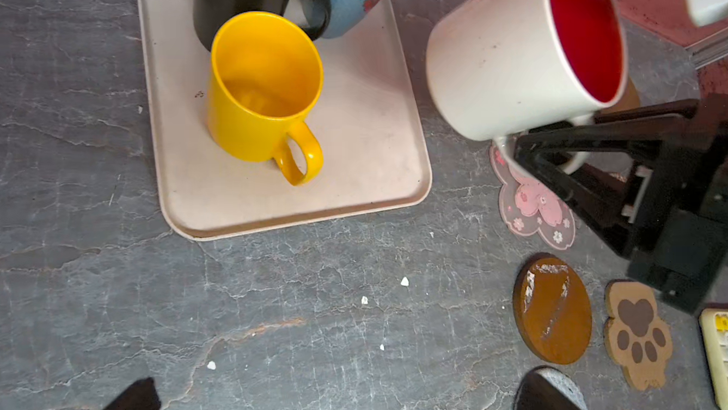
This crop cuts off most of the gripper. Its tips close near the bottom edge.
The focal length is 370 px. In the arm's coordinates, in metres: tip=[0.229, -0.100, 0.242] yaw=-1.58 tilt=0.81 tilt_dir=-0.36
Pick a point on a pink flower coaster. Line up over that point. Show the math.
Pink flower coaster: pixel (537, 208)
Spot straight below the gripper: (236, 333)
Gap right in the picture ≈ 0.357 m
Gap up in the picture ≈ 0.126 m
Picture right, in the arm's axes = (cos(yaw), sin(yaw)) = (cos(-1.58), sin(-1.58)) = (-0.009, -1.000)
Picture up, in the arm's axes = (-sin(yaw), cos(yaw)) = (1.000, -0.009)
Move = gap right * picture right + gap up * picture up = 0.357 * (-0.009, -1.000) + 0.126 * (1.000, -0.009) = (0.123, -0.358) m
Target = tip + move = (0.229, -0.100) + (0.123, -0.358) = (0.352, -0.458) m
Length of the move = sqrt(0.123^2 + (-0.358)^2) = 0.379 m
Lined up before moving (within 0.02 m)? 0.379 >= 0.02, so no
